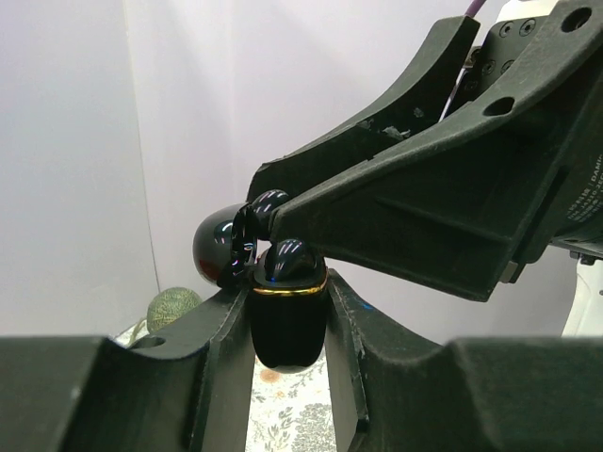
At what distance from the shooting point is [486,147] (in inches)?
4.84

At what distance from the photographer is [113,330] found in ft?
2.71

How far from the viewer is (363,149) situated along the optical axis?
156mm

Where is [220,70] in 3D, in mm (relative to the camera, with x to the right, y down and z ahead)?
(-140, -305, 703)

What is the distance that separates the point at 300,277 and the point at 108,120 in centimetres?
78.1

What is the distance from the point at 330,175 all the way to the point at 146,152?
774 millimetres

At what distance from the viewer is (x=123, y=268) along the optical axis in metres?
0.84

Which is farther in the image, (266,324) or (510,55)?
(510,55)

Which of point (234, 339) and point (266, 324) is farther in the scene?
point (266, 324)

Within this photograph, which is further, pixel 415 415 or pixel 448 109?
pixel 448 109

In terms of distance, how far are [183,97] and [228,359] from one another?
769 mm

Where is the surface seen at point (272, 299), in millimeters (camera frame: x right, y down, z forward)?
(-6, 20, 107)

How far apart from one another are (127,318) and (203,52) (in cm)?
61.1

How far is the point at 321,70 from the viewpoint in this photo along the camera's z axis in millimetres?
637

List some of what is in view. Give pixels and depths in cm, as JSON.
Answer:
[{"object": "black charging case", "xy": [288, 321], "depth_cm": 10.9}]

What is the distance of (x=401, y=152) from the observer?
119mm

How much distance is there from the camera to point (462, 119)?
0.390 feet

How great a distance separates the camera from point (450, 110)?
164 millimetres
